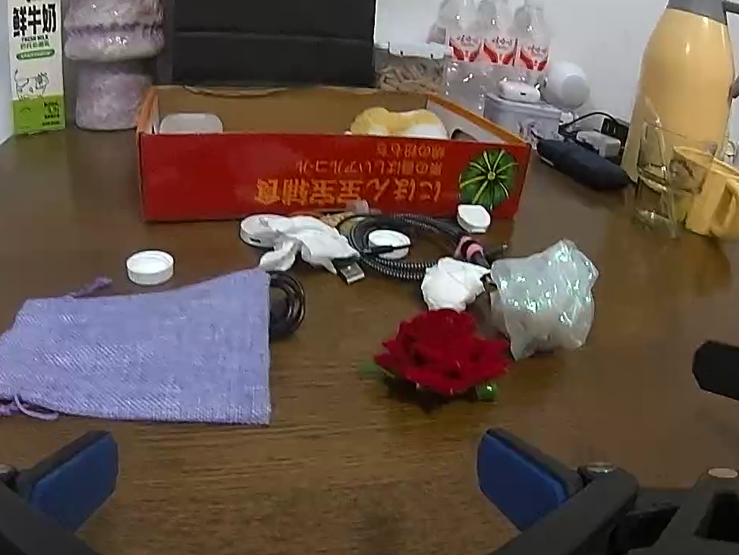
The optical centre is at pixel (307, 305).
pos of the red fabric rose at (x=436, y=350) relative to cam, x right, y down, z forward, in cm

6.4, 2.5, 25.6

so where's the purple cloth pouch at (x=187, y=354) relative to the camera? x, y, z please, in cm, axes x right, y down, z forward.

-5.3, 2.8, 26.7

